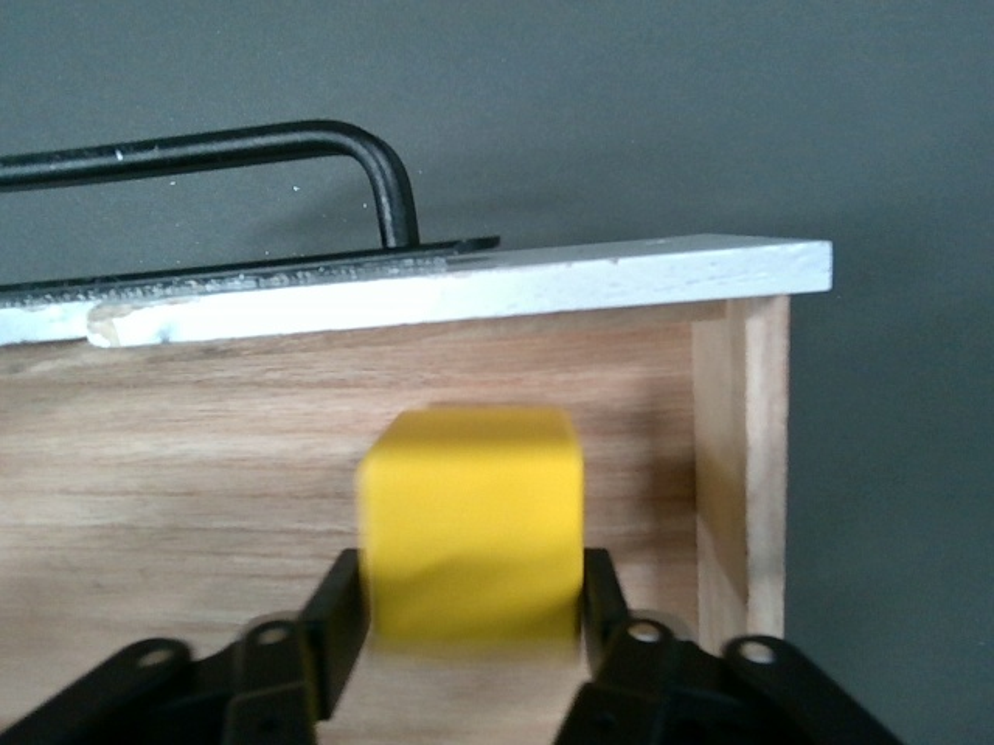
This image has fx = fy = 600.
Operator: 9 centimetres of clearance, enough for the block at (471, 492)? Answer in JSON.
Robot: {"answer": true}
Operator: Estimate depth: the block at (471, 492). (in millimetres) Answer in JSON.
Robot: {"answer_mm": 134}
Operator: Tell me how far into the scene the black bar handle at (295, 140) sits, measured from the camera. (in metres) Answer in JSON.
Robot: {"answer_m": 0.137}
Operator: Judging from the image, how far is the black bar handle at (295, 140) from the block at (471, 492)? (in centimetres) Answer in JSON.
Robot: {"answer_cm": 9.0}
